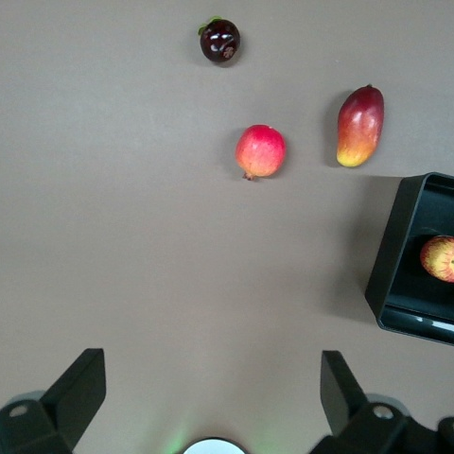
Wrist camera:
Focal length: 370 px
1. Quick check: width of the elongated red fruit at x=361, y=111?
2.5 inches.
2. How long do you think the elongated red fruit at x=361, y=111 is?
4.5 inches.
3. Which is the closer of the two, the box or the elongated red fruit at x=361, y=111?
The elongated red fruit.
